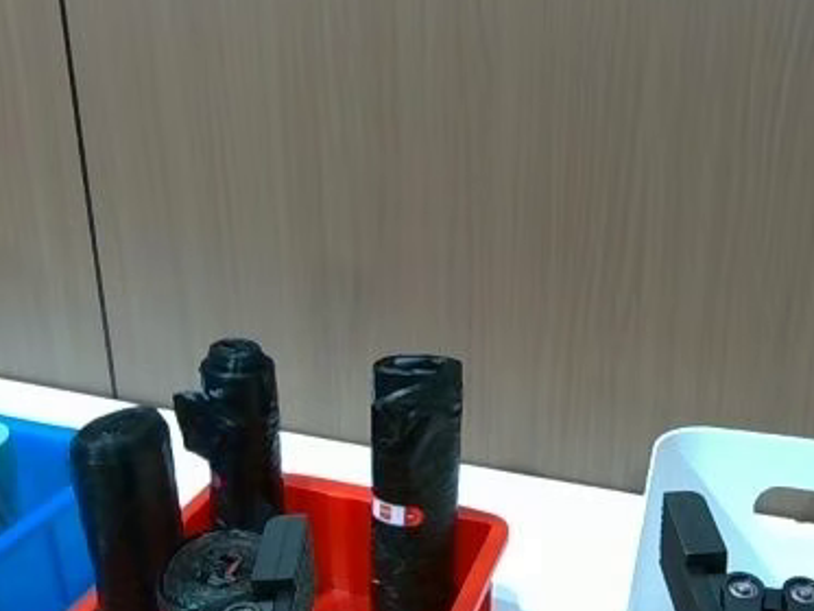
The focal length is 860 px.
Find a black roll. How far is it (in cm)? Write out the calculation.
Location: (415, 413)
Edge pixels: (374, 511), (455, 511)
Span in pixels = 455 − 374 = 81 px
Real span ≈ 4.1 cm
Distance from the camera = focal length × real span / span in pixels = 860 × 4.1 / 81 = 43.5 cm
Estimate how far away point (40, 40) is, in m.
0.649
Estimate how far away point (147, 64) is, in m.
0.630
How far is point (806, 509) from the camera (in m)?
0.572
